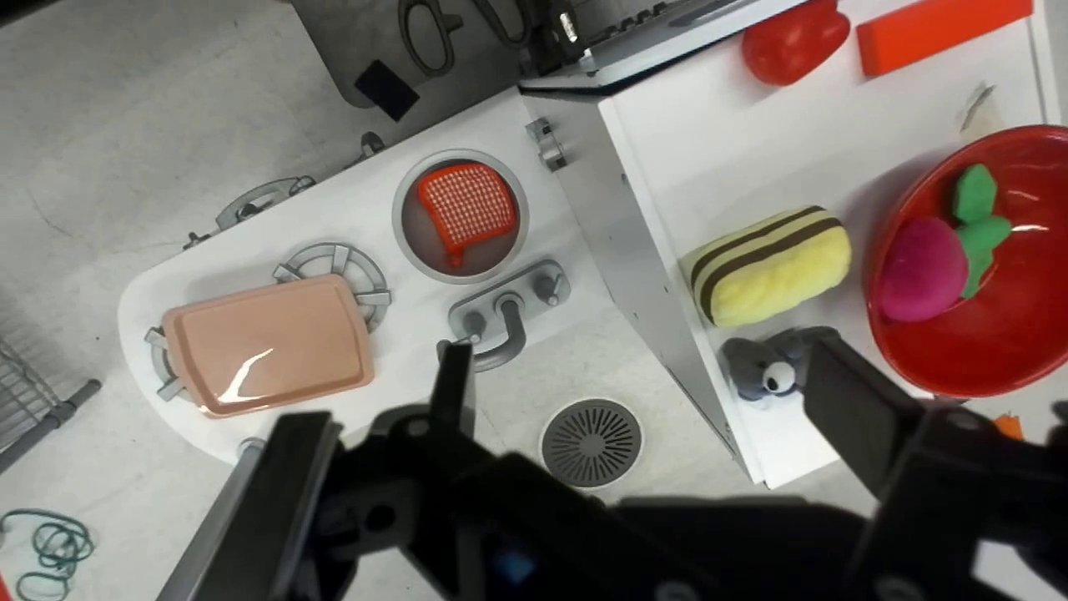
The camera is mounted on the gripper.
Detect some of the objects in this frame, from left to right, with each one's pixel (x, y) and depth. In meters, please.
1. green cord: [62, 542]; 1.287 m
2. red plastic strainer: [467, 204]; 0.759 m
3. metal faucet: [502, 308]; 0.747 m
4. yellow striped plush toy: [763, 270]; 0.337 m
5. gray plush toy: [777, 366]; 0.369 m
6. red plush tomato: [783, 48]; 0.314 m
7. red box: [918, 31]; 0.336 m
8. pink plush radish: [925, 269]; 0.349 m
9. red bowl: [1013, 334]; 0.388 m

